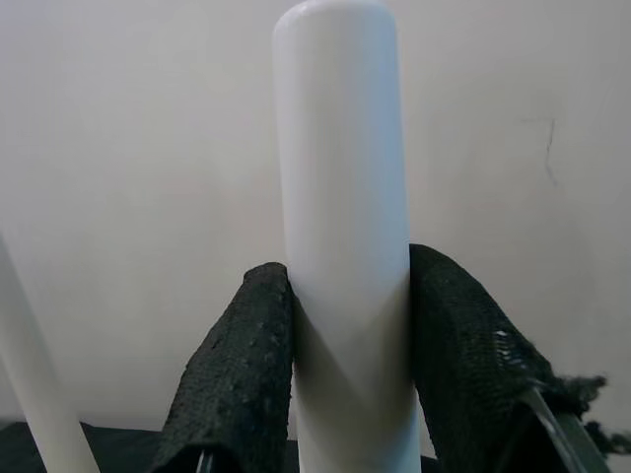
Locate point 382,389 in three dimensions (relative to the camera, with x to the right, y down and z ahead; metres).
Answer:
(0.013, 0.032, 0.081)

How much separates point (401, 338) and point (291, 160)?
0.043 meters

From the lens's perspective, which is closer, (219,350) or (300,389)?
(219,350)

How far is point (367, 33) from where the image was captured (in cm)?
7.5

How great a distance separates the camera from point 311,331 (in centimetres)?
8.2

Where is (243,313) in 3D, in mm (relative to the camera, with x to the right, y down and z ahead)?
(-14, 15, 72)

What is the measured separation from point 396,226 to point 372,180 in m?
0.011

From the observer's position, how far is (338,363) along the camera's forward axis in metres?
0.080

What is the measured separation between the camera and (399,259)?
3.18 inches

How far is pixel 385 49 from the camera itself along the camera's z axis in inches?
3.06

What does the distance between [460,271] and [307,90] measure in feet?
0.154

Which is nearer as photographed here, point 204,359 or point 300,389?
point 204,359

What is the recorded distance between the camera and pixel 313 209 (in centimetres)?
7.9

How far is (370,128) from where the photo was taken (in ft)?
0.250

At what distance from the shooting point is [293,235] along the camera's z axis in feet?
0.270

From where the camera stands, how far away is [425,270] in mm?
82

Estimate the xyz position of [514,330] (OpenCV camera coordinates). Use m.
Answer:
(0.031, 0.016, 0.063)

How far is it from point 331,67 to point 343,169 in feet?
0.063

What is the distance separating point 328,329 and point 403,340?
0.016 m
